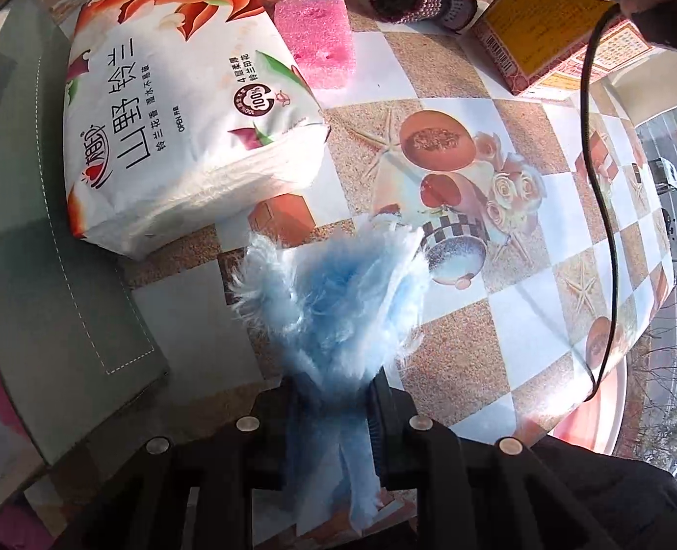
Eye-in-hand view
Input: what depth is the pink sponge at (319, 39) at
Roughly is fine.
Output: 128 mm
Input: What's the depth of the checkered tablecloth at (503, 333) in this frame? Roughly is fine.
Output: 158 mm
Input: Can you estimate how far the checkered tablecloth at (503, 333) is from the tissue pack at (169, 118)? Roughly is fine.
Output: 190 mm
